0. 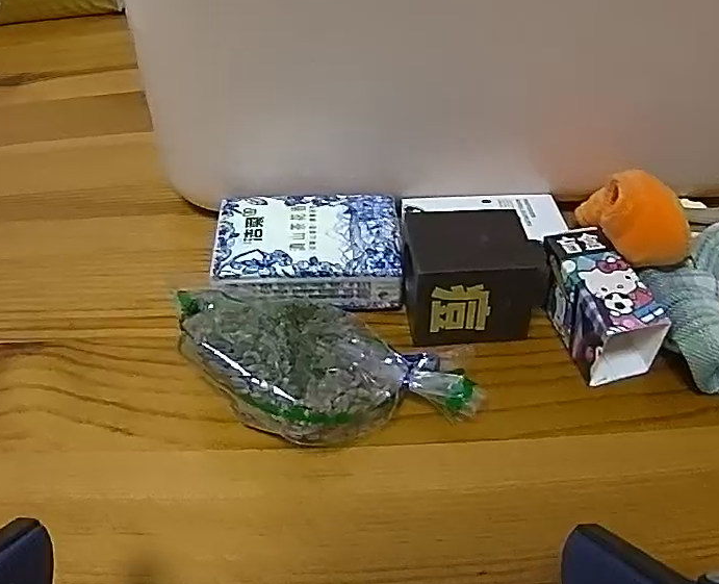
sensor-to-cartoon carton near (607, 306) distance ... 23.6 centimetres
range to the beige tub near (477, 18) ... 24.5 centimetres
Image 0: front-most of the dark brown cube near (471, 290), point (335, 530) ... point (335, 530)
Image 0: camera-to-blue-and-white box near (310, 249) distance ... 25.7 centimetres
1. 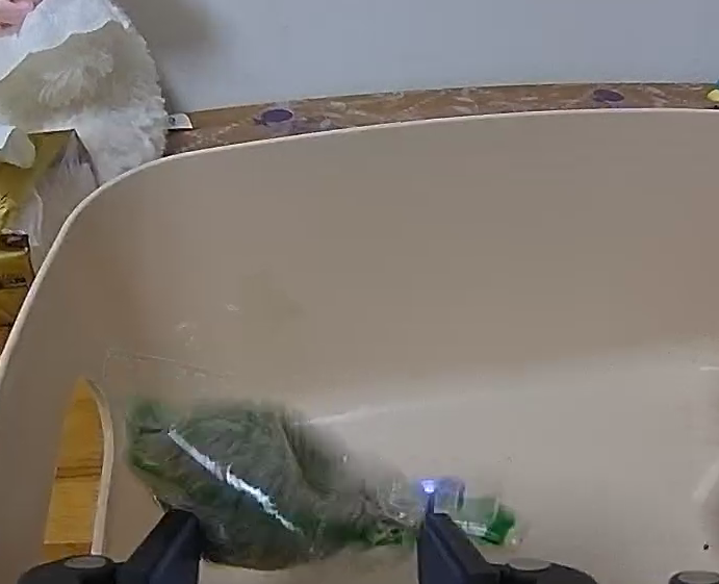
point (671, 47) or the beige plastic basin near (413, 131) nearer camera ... the beige plastic basin near (413, 131)
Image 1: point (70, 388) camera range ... 19.3 centimetres
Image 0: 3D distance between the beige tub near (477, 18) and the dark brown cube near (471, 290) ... 9.0 centimetres
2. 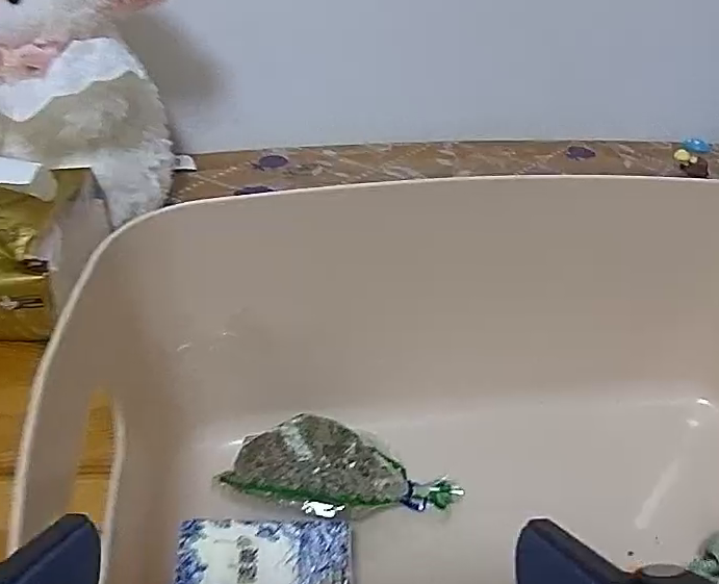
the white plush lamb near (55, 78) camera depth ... 42.4 centimetres
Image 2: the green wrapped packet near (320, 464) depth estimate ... 30.0 centimetres
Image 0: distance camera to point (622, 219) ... 24.3 centimetres
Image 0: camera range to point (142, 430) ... 22.8 centimetres
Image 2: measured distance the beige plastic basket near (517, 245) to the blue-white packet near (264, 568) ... 16.2 centimetres
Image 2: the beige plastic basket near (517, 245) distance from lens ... 31.5 centimetres
